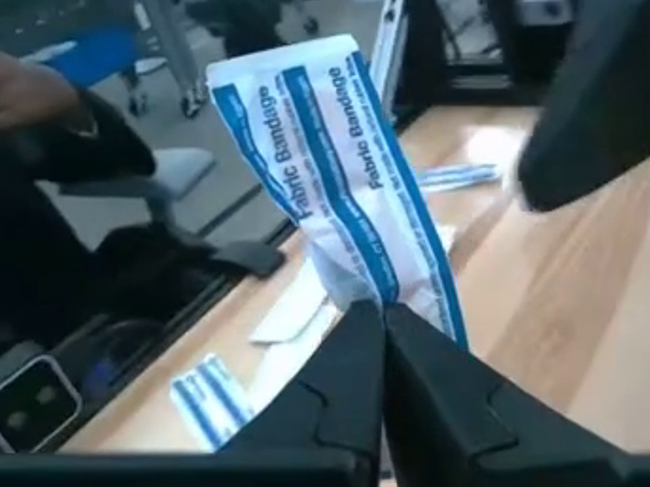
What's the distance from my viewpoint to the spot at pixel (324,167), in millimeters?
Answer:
110 millimeters
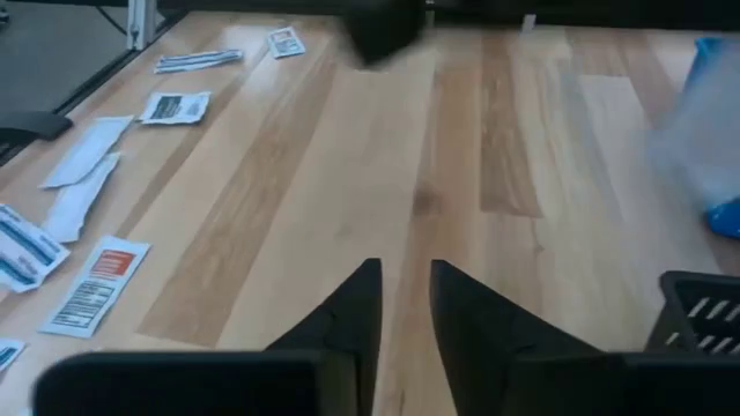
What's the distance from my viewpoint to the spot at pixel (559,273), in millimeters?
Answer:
210 millimeters
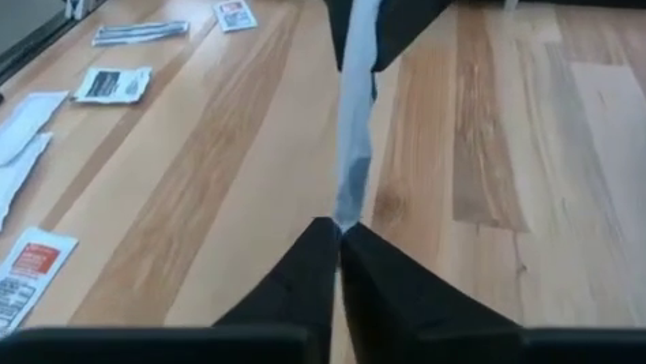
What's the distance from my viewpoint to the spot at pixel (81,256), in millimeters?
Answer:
236 millimeters
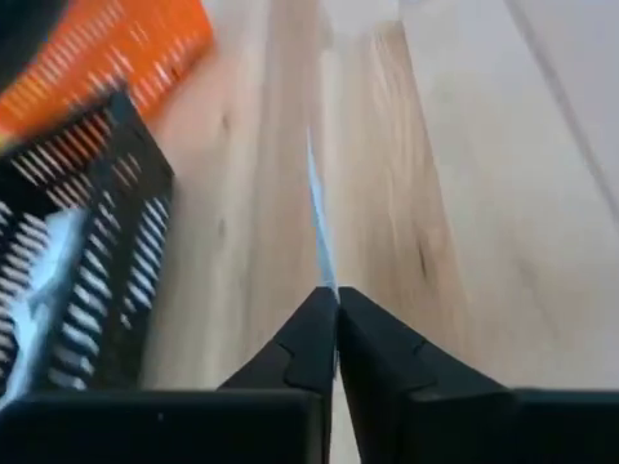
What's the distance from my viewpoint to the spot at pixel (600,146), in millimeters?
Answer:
133 millimeters
